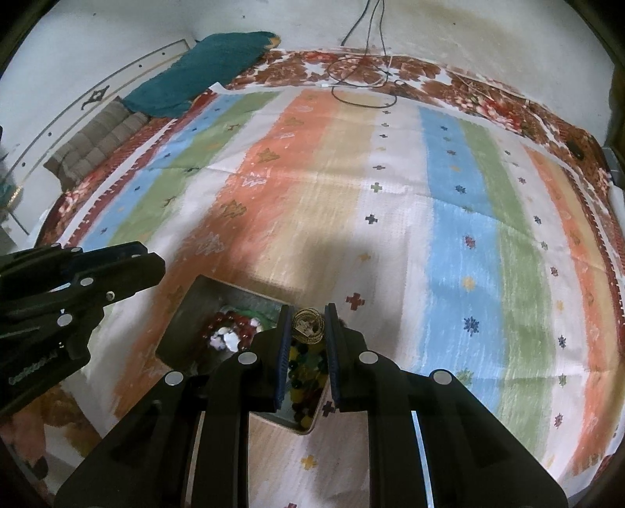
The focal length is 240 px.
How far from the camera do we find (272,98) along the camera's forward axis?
54.2 cm

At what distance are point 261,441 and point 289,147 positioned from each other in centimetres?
43.0

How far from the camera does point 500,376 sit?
17.8 centimetres

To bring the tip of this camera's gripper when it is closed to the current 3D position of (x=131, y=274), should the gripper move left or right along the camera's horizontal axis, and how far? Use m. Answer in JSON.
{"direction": "left", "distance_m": 0.088}

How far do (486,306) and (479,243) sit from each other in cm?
9.0

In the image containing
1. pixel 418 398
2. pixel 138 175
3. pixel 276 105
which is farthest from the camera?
pixel 276 105

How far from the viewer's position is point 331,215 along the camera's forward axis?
1.018 feet

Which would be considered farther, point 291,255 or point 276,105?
point 276,105

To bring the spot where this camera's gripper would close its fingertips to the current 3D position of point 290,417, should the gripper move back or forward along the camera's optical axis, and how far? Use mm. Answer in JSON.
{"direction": "forward", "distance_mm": 54}

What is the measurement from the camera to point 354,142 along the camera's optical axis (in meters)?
0.40

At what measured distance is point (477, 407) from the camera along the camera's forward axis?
49mm

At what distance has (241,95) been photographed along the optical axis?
593mm

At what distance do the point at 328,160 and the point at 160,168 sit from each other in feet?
1.16

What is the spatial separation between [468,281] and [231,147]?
45.7cm

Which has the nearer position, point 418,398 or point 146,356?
point 418,398

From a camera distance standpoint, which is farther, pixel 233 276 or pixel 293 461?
pixel 233 276

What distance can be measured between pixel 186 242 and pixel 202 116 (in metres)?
0.46

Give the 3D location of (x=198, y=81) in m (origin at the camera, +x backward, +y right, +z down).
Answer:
(-0.578, -0.379, -0.583)

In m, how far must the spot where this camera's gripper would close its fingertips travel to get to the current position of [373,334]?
0.12

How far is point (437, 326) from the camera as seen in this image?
0.718ft

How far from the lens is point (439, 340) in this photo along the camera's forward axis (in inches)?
8.27

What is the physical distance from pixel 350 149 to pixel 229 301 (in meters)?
0.32

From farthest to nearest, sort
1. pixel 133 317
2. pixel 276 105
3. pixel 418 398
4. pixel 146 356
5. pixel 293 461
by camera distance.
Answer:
1. pixel 276 105
2. pixel 133 317
3. pixel 146 356
4. pixel 293 461
5. pixel 418 398

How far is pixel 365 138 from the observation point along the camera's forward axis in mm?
405

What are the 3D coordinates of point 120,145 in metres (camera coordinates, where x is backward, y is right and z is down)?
(-0.513, -0.598, -0.343)

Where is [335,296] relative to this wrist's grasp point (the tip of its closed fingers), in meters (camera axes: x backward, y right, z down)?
(-0.123, 0.024, 0.006)

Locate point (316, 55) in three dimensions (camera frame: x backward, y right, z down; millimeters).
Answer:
(-693, 17, -777)
